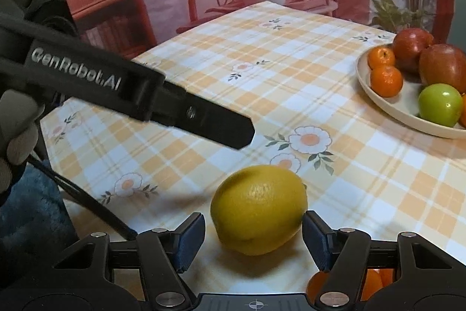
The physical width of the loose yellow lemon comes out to 52 millimetres.
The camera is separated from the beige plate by 229 millimetres.
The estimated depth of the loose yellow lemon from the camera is 134 millimetres.
